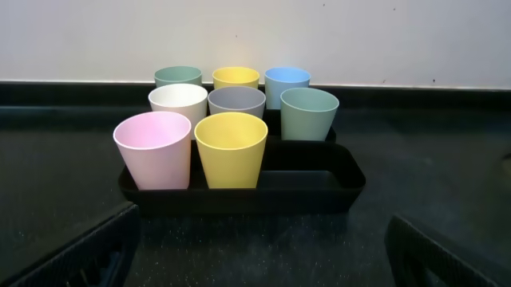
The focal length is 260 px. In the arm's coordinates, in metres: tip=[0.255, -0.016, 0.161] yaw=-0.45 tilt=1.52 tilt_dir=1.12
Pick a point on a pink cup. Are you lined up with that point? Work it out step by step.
Pink cup: pixel (152, 135)
Going straight down, the gripper lands: below the picture
Error right in the picture ≈ -0.114 m
Error up in the picture ≈ 0.172 m
Picture right, in the arm's axes = (cos(yaw), sin(yaw)) = (cos(-0.45), sin(-0.45)) = (0.900, -0.435)
Picture up, in the arm's axes = (-sin(yaw), cos(yaw)) = (0.435, 0.900)
Move = error right * picture right + error up * picture up = -0.114 * (0.900, -0.435) + 0.172 * (0.435, 0.900) = (-0.028, 0.204) m
New position = tip + move = (0.255, -0.016) + (-0.028, 0.204) = (0.227, 0.188) m
Length of the move = sqrt((-0.028)^2 + 0.204^2) = 0.206 m
Lined up (within 0.02 m)? 0.206 >= 0.02, so no
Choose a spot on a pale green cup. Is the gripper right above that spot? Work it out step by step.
Pale green cup: pixel (314, 100)
Going straight down, the gripper lands: below the picture
Error right in the picture ≈ 0.075 m
Error up in the picture ≈ 0.285 m
Picture right, in the arm's axes = (cos(yaw), sin(yaw)) = (cos(-0.45), sin(-0.45)) = (0.900, -0.435)
Picture up, in the arm's axes = (-sin(yaw), cos(yaw)) = (0.435, 0.900)
Move = error right * picture right + error up * picture up = 0.075 * (0.900, -0.435) + 0.285 * (0.435, 0.900) = (0.191, 0.224) m
New position = tip + move = (0.255, -0.016) + (0.191, 0.224) = (0.446, 0.208) m
Length of the move = sqrt(0.191^2 + 0.224^2) = 0.294 m
Lined up (within 0.02 m)? 0.294 >= 0.02, so no
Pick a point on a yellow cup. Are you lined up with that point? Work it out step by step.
Yellow cup: pixel (231, 132)
Going straight down, the gripper lands: below the picture
Error right in the picture ≈ -0.031 m
Error up in the picture ≈ 0.196 m
Picture right, in the arm's axes = (cos(yaw), sin(yaw)) = (cos(-0.45), sin(-0.45)) = (0.900, -0.435)
Picture up, in the arm's axes = (-sin(yaw), cos(yaw)) = (0.435, 0.900)
Move = error right * picture right + error up * picture up = -0.031 * (0.900, -0.435) + 0.196 * (0.435, 0.900) = (0.057, 0.190) m
New position = tip + move = (0.255, -0.016) + (0.057, 0.190) = (0.312, 0.174) m
Length of the move = sqrt(0.057^2 + 0.190^2) = 0.198 m
Lined up (within 0.02 m)? 0.198 >= 0.02, so no
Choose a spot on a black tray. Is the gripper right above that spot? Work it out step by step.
Black tray: pixel (290, 194)
Going straight down, the gripper lands: below the picture
Error right in the picture ≈ 0.035 m
Error up in the picture ≈ 0.137 m
Picture right, in the arm's axes = (cos(yaw), sin(yaw)) = (cos(-0.45), sin(-0.45)) = (0.900, -0.435)
Picture up, in the arm's axes = (-sin(yaw), cos(yaw)) = (0.435, 0.900)
Move = error right * picture right + error up * picture up = 0.035 * (0.900, -0.435) + 0.137 * (0.435, 0.900) = (0.091, 0.108) m
New position = tip + move = (0.255, -0.016) + (0.091, 0.108) = (0.346, 0.092) m
Length of the move = sqrt(0.091^2 + 0.108^2) = 0.141 m
Lined up (within 0.02 m)? 0.141 >= 0.02, so no
